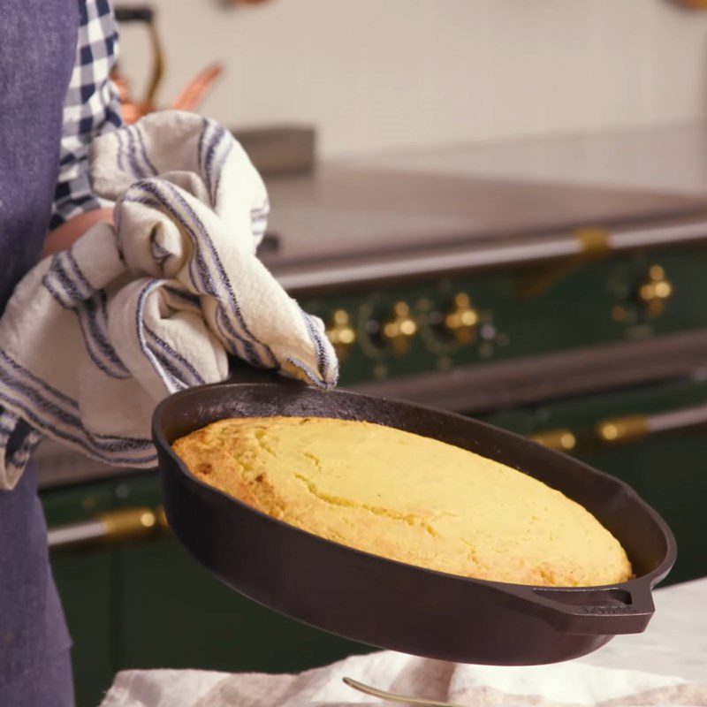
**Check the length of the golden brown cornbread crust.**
26.7 cm

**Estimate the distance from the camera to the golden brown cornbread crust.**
112.2 cm

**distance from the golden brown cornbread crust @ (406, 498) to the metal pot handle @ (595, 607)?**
13.3 cm

